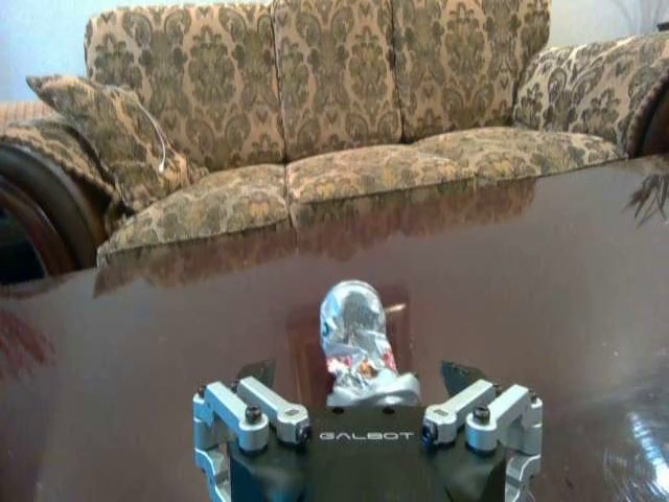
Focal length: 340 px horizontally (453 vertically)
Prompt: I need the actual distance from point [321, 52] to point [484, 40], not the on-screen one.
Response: about 28.1 inches

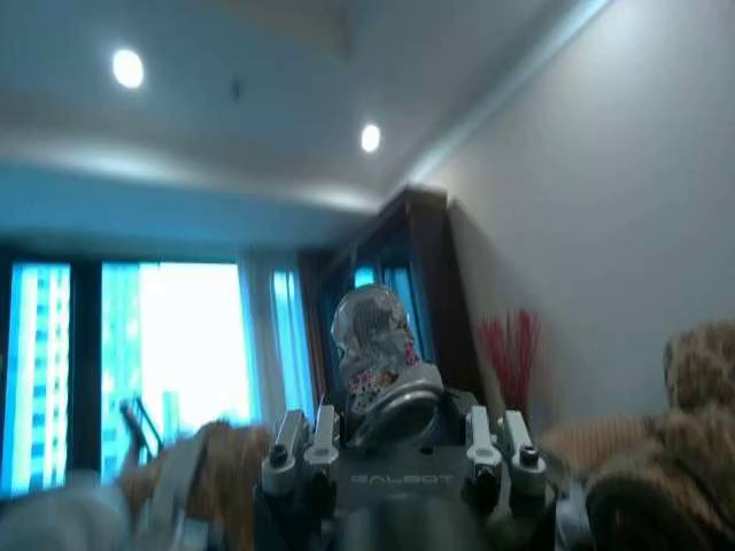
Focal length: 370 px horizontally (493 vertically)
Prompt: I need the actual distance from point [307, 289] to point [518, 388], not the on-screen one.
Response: about 84.5 inches

